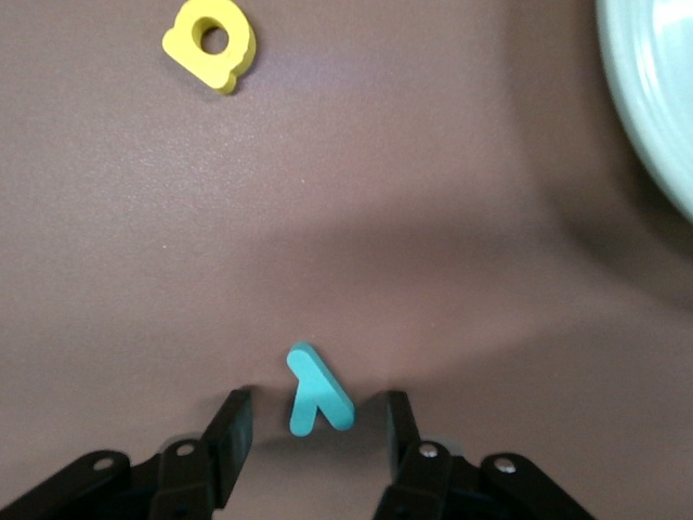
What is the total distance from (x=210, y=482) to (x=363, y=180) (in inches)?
3.94

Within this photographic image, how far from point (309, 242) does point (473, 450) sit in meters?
0.100

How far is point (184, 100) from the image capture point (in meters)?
0.141

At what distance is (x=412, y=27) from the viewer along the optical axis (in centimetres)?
13.5

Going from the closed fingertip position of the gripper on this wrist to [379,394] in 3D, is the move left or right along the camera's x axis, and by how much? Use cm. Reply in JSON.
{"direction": "right", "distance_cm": 2.2}

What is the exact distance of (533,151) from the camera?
0.139 m

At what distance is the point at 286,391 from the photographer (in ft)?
0.513

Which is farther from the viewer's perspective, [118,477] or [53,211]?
[53,211]

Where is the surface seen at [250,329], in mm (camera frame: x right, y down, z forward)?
(-36, 25, 153)

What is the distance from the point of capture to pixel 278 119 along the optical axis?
0.464 feet

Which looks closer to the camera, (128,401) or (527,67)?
(527,67)

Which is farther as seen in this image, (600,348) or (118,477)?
(600,348)

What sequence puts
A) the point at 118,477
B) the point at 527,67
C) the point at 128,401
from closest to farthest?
1. the point at 118,477
2. the point at 527,67
3. the point at 128,401

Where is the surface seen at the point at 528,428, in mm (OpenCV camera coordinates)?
(67, 62, 156)

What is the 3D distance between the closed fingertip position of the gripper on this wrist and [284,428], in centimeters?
1.5

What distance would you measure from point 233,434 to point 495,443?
0.096 metres

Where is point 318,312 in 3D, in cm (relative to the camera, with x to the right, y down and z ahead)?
(-1.1, 1.8, 15.1)

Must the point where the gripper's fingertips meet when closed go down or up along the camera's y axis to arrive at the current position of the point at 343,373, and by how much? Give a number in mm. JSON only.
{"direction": "up", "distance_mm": 19}

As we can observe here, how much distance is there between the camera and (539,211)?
143 millimetres

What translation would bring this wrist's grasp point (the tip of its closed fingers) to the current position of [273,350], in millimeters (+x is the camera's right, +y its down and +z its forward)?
(-17, -27, -10)

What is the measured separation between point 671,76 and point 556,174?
4.3cm

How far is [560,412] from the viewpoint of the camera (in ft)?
0.506

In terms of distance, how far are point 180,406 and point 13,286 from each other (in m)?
0.076

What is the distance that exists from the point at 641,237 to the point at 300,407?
133 millimetres

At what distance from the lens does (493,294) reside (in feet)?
0.485

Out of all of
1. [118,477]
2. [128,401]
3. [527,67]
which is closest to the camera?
[118,477]

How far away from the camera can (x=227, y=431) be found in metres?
0.129
